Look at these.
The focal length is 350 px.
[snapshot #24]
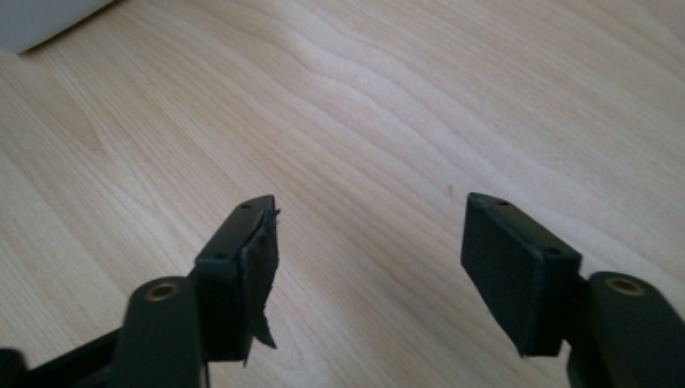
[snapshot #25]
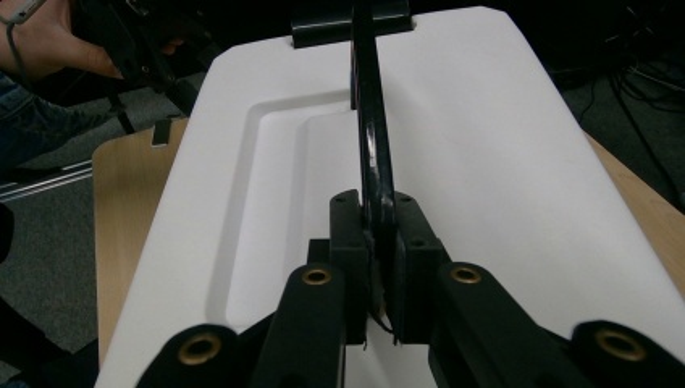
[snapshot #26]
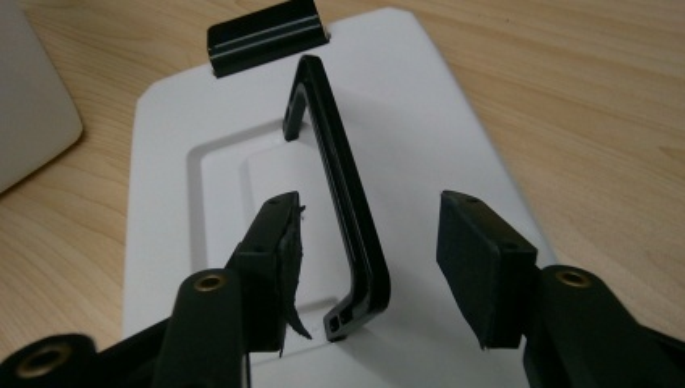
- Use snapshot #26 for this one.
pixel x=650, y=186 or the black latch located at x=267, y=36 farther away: black latch located at x=267, y=36
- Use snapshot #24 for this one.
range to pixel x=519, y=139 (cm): 16
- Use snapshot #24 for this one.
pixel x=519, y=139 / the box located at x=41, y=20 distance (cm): 26
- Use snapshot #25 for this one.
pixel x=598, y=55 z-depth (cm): 147
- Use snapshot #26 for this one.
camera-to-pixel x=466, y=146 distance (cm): 16
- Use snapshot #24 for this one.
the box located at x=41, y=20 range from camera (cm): 19
